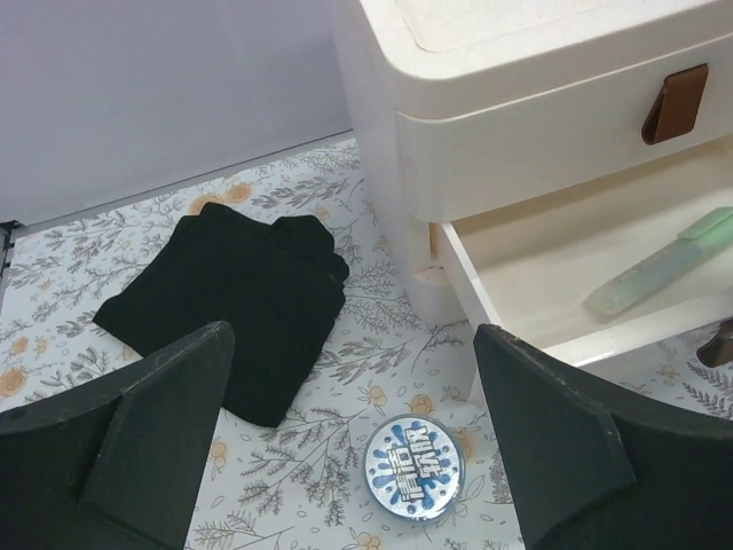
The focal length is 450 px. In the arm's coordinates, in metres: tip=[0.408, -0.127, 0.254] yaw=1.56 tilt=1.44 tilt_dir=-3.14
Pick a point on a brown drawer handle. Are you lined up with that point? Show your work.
Brown drawer handle: at (672, 115)
Where the gripper would land, going straight down: (389, 441)
Error right in the image ≈ 0.154 m
Error up in the image ≈ 0.121 m
Image right, in the arm's axes = (cos(yaw), sin(yaw)) = (cos(1.56), sin(1.56)) = (0.011, 1.000)
Image up, in the arm's axes = (-sin(yaw), cos(yaw)) = (-1.000, 0.011)
Move = error right × image right + error up × image up = 0.154 × (0.011, 1.000) + 0.121 × (-1.000, 0.011) = (-0.119, 0.155) m
Target = tip + move = (0.408, -0.127) + (-0.119, 0.155) = (0.289, 0.028) m
Distance to move = √((-0.119)² + 0.155²) = 0.195 m
Lined up (within 0.02 m)? 0.195 ≥ 0.02, so no
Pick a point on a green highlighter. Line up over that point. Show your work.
Green highlighter: at (708, 235)
Where the gripper would land, going straight down: (389, 441)
Error right in the image ≈ 0.212 m
Error up in the image ≈ 0.110 m
Image right, in the arm's axes = (cos(yaw), sin(yaw)) = (cos(1.56), sin(1.56)) = (0.011, 1.000)
Image up, in the arm's axes = (-sin(yaw), cos(yaw)) = (-1.000, 0.011)
Move = error right × image right + error up × image up = 0.212 × (0.011, 1.000) + 0.110 × (-1.000, 0.011) = (-0.108, 0.213) m
Target = tip + move = (0.408, -0.127) + (-0.108, 0.213) = (0.300, 0.086) m
Distance to move = √((-0.108)² + 0.213²) = 0.239 m
Lined up before the move (within 0.02 m)? 0.239 ≥ 0.02, so no
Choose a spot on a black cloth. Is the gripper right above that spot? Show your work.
Black cloth: at (270, 280)
Where the gripper would land, going straight down: (389, 441)
Error right in the image ≈ -0.106 m
Error up in the image ≈ 0.152 m
Image right, in the arm's axes = (cos(yaw), sin(yaw)) = (cos(1.56), sin(1.56)) = (0.011, 1.000)
Image up, in the arm's axes = (-sin(yaw), cos(yaw)) = (-1.000, 0.011)
Move = error right × image right + error up × image up = -0.106 × (0.011, 1.000) + 0.152 × (-1.000, 0.011) = (-0.153, -0.104) m
Target = tip + move = (0.408, -0.127) + (-0.153, -0.104) = (0.255, -0.231) m
Distance to move = √((-0.153)² + (-0.104)²) = 0.185 m
Lined up (within 0.02 m)? 0.185 ≥ 0.02, so no
